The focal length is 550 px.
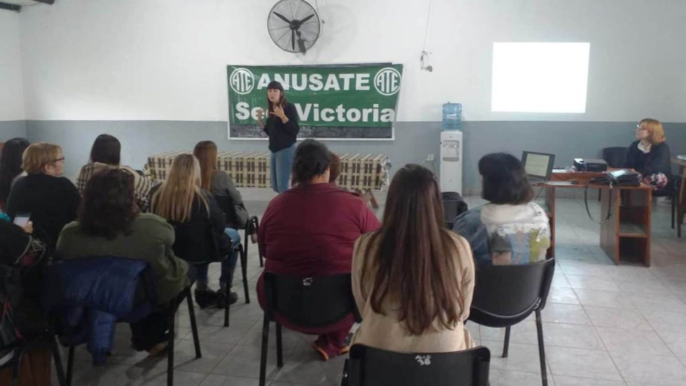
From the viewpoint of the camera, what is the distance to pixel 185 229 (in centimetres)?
283

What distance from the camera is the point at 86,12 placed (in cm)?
772

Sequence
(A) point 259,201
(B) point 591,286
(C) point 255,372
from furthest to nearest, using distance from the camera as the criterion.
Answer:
(A) point 259,201, (B) point 591,286, (C) point 255,372

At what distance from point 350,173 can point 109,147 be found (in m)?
2.82

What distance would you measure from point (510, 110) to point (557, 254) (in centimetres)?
279

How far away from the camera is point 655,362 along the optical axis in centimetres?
258

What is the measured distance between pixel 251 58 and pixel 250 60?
0.09 feet

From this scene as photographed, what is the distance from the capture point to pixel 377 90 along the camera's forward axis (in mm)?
6961

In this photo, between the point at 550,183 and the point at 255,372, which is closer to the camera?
the point at 255,372

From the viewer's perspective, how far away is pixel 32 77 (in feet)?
26.7

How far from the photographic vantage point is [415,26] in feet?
22.1

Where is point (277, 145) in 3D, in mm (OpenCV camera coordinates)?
(-633, -456, 5273)

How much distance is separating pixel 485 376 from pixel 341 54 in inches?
237

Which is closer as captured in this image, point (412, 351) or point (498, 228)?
point (412, 351)

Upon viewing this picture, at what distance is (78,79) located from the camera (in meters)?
7.93

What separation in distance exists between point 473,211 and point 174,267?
1313mm

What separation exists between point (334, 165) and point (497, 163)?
114 centimetres

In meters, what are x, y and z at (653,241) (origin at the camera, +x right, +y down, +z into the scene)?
(2.67, 0.42, 4.70)

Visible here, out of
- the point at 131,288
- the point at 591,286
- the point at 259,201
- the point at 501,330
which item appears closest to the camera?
the point at 131,288

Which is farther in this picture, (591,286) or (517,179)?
(591,286)

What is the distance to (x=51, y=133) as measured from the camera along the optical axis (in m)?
8.22

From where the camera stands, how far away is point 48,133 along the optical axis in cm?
823

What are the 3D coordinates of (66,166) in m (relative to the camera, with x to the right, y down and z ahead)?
(-4.18, -0.40, 8.27)
